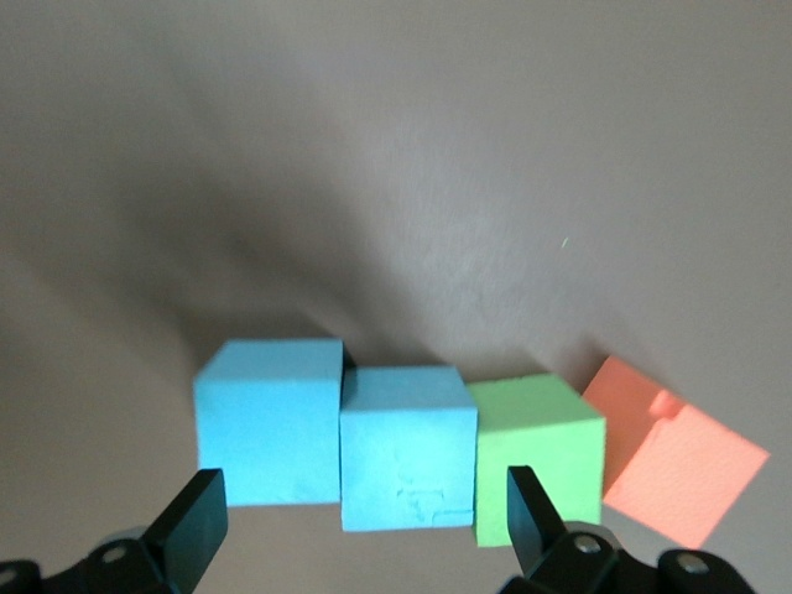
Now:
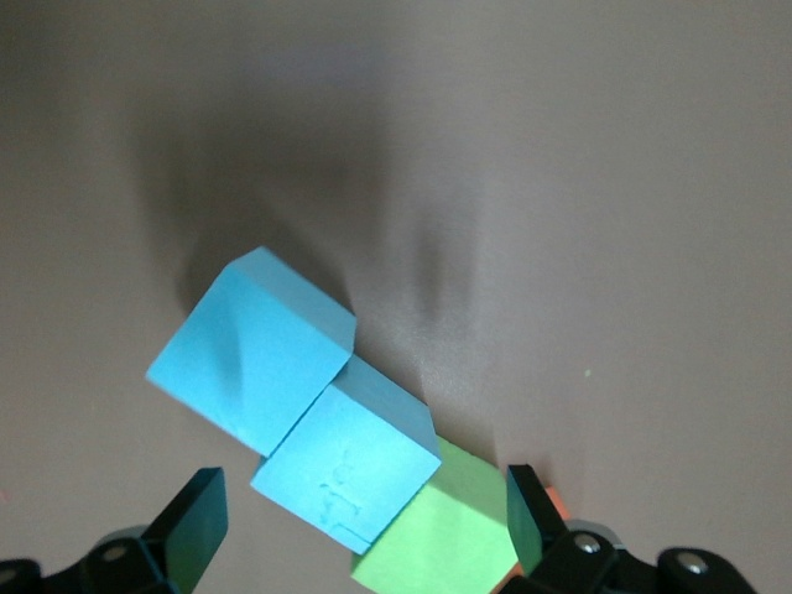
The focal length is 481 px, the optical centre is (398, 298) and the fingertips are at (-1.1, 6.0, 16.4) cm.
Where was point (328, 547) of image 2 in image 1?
[443, 535]
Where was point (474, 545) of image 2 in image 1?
[559, 454]
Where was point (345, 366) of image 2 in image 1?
[350, 387]
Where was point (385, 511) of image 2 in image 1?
[463, 478]
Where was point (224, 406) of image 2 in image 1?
[276, 487]
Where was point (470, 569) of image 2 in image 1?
[571, 474]
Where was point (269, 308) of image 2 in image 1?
[247, 392]
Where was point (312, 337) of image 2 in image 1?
[299, 388]
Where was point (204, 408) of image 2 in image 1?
[265, 499]
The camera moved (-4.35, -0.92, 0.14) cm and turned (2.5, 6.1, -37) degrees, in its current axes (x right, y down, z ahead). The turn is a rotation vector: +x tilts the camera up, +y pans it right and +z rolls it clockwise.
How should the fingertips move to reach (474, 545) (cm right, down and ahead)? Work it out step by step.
In image 1: (559, 454)
Lens distortion: small
With the camera's turn undone = (559, 454) rotated by (-2.5, -6.1, 37) degrees = (378, 523)
Disparity in x = 378 - 474 = -96 px
Pixels from centre = 378 - 398 = -20 px
Depth = (focal length * move right - pixels from centre * move ahead) / disparity = (481 * (-4.35) - (-20) * 0.14) / (-96) = (-2092.35 - (-2.8)) / (-96) = -2089.55 / (-96) = 21.8 cm
Right of the camera = (x - centre x) * depth / focal length = (474 - 398) * 21.8 / 481 = 3.4 cm
Down from the camera = (y - centre y) * depth / focal length = (545 - 298) * 21.8 / 481 = 11.2 cm
From the fingertips = (right, down, depth) - fingertips = (3.4, 11.2, 21.8) - (-1.1, 6.0, 16.4) = (4.5, 5.2, 5.4) cm
Between the fingers? no
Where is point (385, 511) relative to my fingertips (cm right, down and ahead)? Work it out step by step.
In image 1: (463, 478)
Lens distortion: small
With the camera's turn undone = (463, 478) rotated by (-2.5, -6.1, 37) degrees = (285, 489)
Disparity in x = 285 - 385 = -100 px
Pixels from centre = 285 - 398 = -113 px
Depth = (focal length * move right - pixels from centre * move ahead) / disparity = (481 * (-4.35) - (-113) * 0.14) / (-100) = (-2092.35 - (-15.82)) / (-100) = -2076.53 / (-100) = 20.8 cm
Right of the camera = (x - centre x) * depth / focal length = (385 - 398) * 20.8 / 481 = -0.6 cm
Down from the camera = (y - centre y) * depth / focal length = (511 - 298) * 20.8 / 481 = 9.2 cm
From the fingertips = (right, down, depth) - fingertips = (-0.6, 9.2, 20.8) - (-1.1, 6.0, 16.4) = (0.5, 3.2, 4.4) cm
Between the fingers? no
